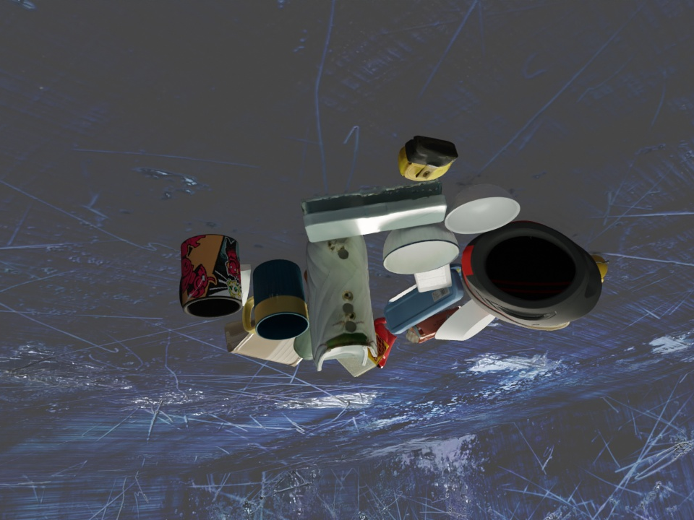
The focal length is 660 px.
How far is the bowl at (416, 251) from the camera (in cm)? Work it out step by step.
Opposite edges: (383, 256), (458, 243)
Actual span ≈ 11.7 cm
Apparent span = √((458 - 383)² + (256 - 243)²) = 76 px
Depth = focal length × actual span / apparent span = 660 × 11.7 / 76 = 101.6 cm
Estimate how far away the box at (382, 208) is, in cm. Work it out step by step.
Opposite edges: (303, 222), (446, 201)
Actual span ≈ 20.3 cm
Apparent span = √((446 - 303)² + (222 - 201)²) = 145 px
Depth = focal length × actual span / apparent span = 660 × 20.3 / 145 = 92.4 cm
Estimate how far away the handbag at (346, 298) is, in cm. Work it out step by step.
Opposite edges: (338, 238), (353, 376)
Actual span ≈ 20.6 cm
Apparent span = √((353 - 338)² + (376 - 238)²) = 139 px
Depth = focal length × actual span / apparent span = 660 × 20.6 / 139 = 97.8 cm
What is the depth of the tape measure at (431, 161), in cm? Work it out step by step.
Opposite edges: (397, 156), (458, 156)
Actual span ≈ 7.6 cm
Apparent span = 458 - 397 = 61 px
Depth = focal length × actual span / apparent span = 660 × 7.6 / 61 = 82.2 cm
